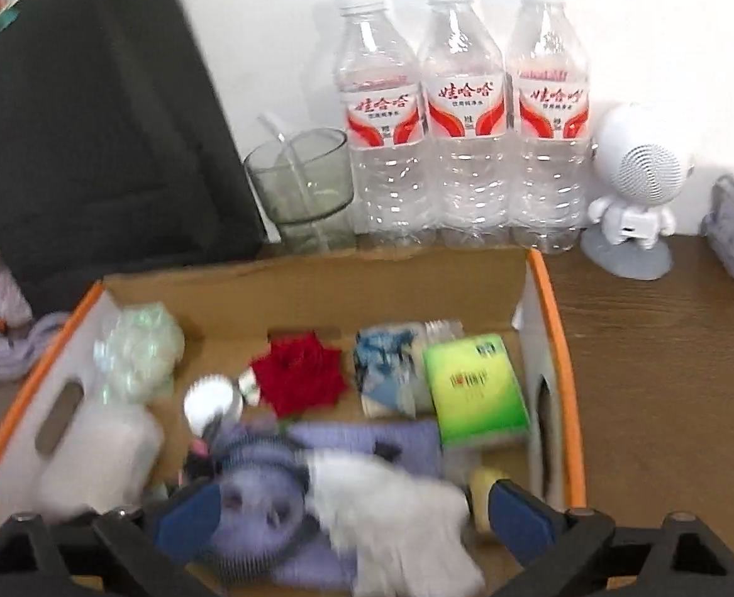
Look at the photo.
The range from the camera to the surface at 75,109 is 11.1 inches.
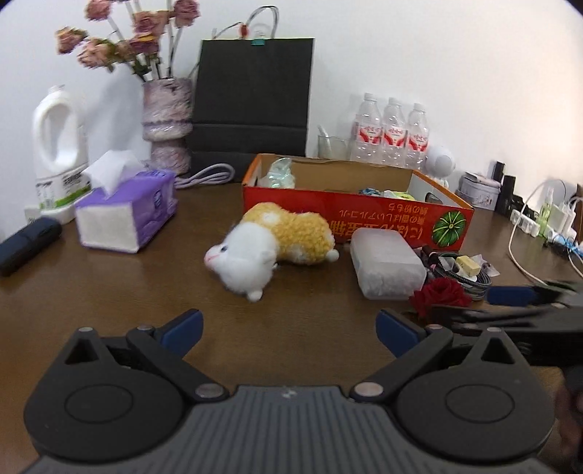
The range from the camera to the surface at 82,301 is 8.2 inches.
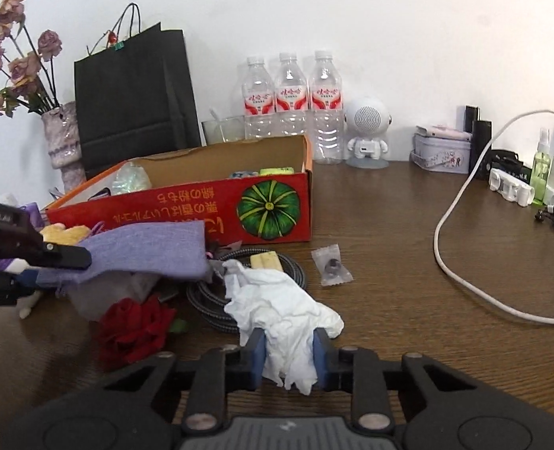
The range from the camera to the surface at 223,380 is 2.8 inches.
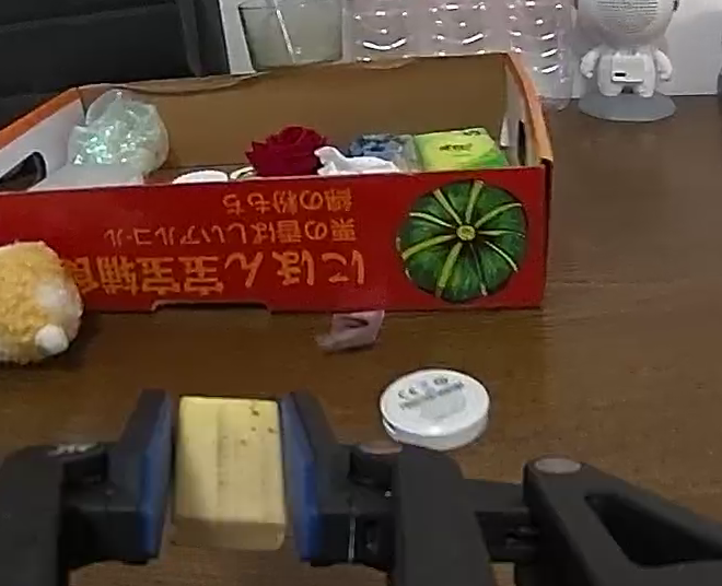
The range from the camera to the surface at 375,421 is 12.2 inches.
